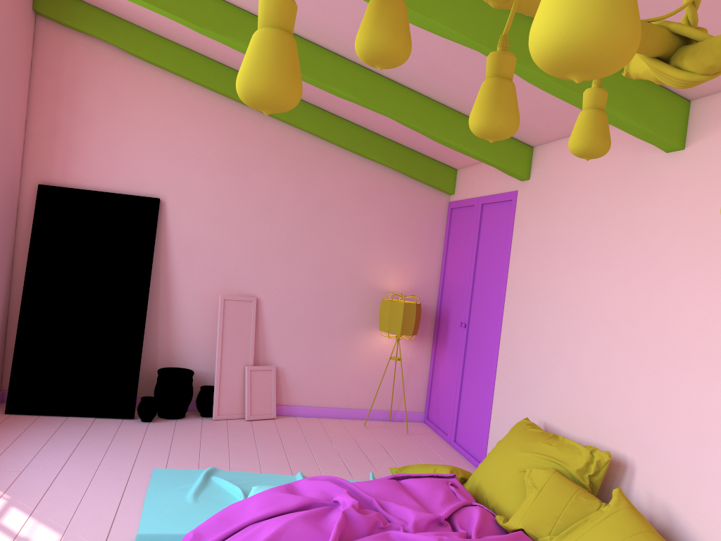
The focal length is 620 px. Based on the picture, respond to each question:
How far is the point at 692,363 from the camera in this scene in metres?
3.38

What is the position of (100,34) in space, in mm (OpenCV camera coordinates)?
(-2557, -2393, 6137)

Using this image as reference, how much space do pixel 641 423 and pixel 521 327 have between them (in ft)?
5.35

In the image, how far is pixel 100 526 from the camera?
385cm

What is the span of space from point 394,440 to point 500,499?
2.49 meters

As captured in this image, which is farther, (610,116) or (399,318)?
(399,318)

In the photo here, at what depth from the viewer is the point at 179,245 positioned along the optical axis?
6.55m

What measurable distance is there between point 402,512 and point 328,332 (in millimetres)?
3521

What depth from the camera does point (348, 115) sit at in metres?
6.52

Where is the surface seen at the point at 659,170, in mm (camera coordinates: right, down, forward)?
(1815, -649, 3792)

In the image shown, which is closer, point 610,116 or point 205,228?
point 610,116

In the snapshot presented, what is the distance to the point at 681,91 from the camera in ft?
11.6

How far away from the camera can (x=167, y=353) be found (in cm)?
658

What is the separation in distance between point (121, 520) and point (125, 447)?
1.43 meters

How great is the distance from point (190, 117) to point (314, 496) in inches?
171

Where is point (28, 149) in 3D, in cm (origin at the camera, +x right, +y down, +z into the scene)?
(-328, -126, 617)

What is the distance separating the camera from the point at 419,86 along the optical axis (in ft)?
16.3

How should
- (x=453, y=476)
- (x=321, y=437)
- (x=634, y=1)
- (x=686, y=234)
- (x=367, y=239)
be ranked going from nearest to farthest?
(x=634, y=1)
(x=686, y=234)
(x=453, y=476)
(x=321, y=437)
(x=367, y=239)

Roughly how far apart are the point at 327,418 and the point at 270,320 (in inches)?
50.4

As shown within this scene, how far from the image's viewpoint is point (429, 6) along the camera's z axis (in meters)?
3.21

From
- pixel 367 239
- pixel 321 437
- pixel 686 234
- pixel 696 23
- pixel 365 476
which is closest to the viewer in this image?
pixel 696 23

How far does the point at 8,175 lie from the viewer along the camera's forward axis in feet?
19.1

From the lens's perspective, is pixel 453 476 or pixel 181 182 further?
pixel 181 182
